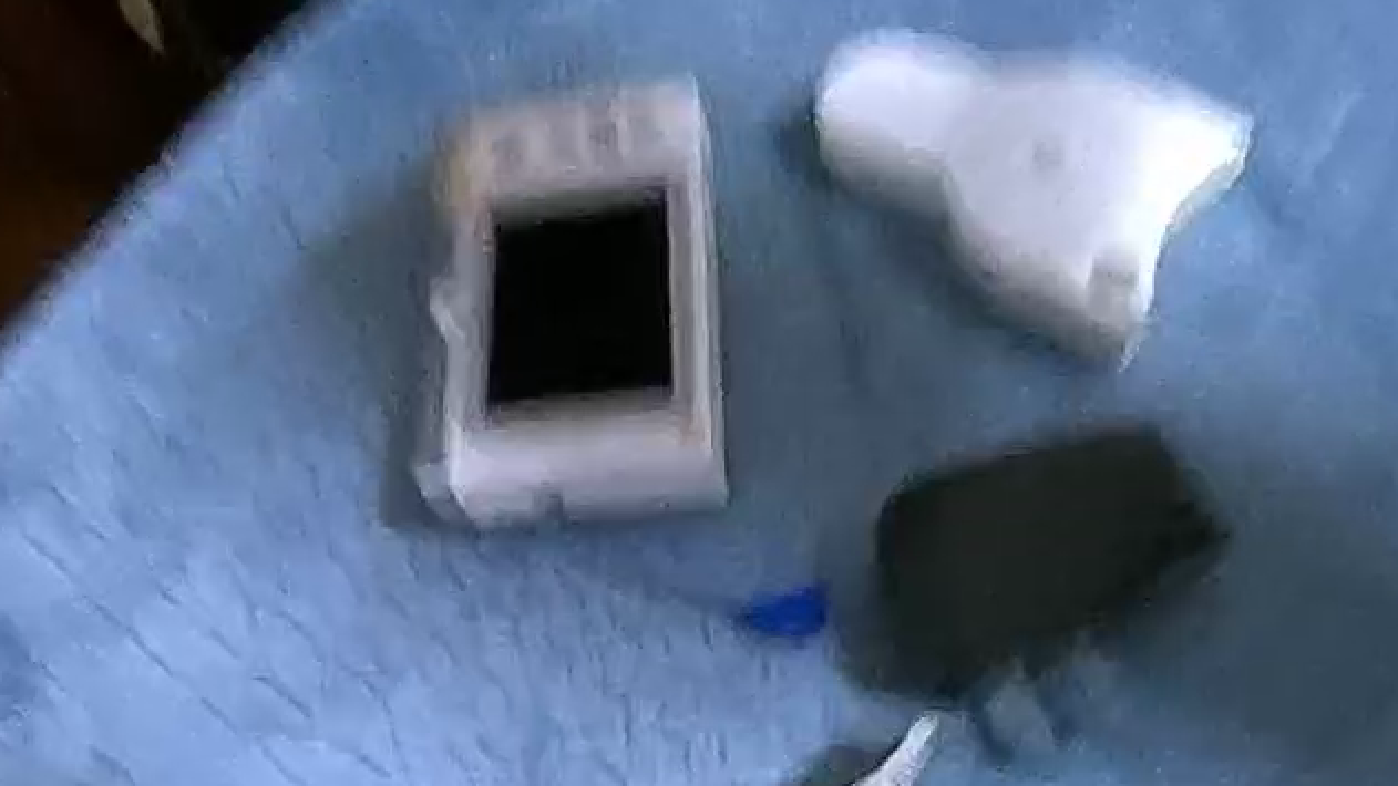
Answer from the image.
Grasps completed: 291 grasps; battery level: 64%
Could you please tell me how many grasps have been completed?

291 grasps

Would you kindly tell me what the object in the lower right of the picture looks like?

It looks like a dark plug adapter with prongs sticking out at the bottom.

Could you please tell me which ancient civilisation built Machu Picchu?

The Inca

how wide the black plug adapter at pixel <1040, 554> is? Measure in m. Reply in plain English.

Side to side, the width of the black plug adapter at pixel <1040, 554> is about 0.04m.

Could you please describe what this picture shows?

A blurry view from above shows a white rectangular item with a black window, an irregular white plastic piece, a dark plug-like object and a small blue item on a light blue textured surface.

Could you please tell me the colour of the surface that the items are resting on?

Light blue

